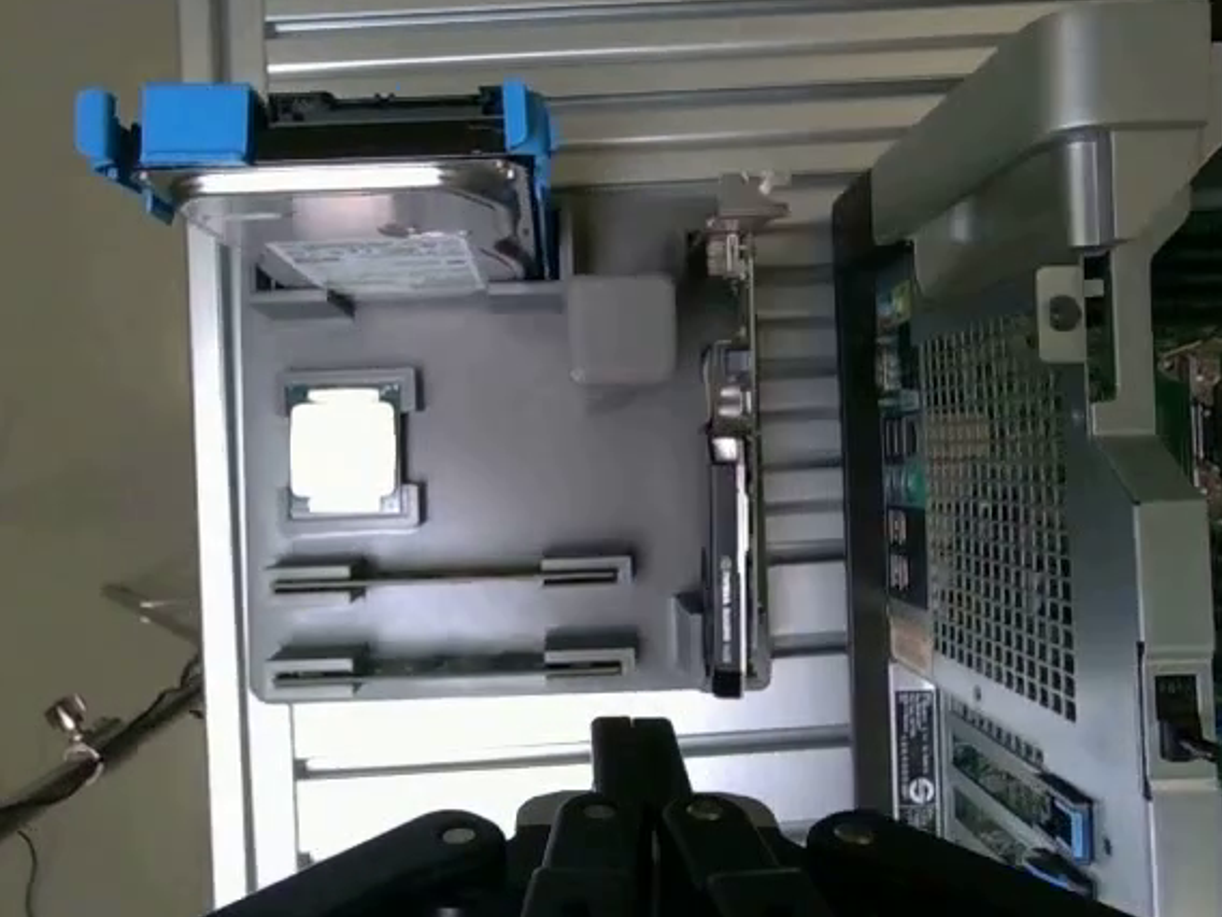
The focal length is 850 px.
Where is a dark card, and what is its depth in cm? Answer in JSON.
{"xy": [732, 526], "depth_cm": 28.0}
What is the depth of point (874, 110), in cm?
37.2
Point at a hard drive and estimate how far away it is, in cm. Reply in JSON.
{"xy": [362, 248], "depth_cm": 27.0}
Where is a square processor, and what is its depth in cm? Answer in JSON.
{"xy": [349, 446], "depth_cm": 34.3}
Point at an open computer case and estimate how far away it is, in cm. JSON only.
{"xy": [999, 442], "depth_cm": 25.4}
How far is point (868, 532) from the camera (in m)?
0.35
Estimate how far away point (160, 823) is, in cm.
121.2
